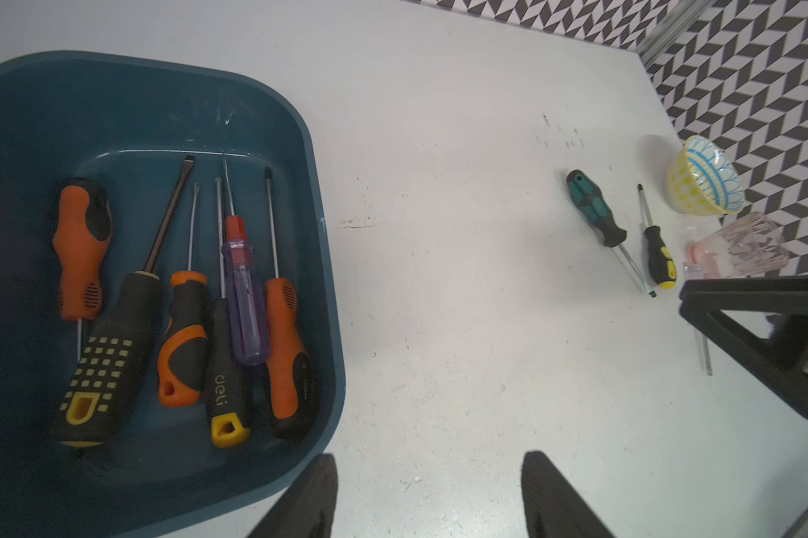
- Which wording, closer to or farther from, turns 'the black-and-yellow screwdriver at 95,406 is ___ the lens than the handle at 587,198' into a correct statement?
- Closer to.
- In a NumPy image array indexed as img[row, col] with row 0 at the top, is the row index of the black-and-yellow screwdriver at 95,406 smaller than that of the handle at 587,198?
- No.
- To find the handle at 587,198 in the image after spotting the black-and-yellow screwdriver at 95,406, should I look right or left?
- Right.
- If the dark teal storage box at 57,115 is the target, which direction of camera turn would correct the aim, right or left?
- Left.
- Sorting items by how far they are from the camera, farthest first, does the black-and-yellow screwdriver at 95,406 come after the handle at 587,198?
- Yes.
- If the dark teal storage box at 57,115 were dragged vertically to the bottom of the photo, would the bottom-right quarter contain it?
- No.
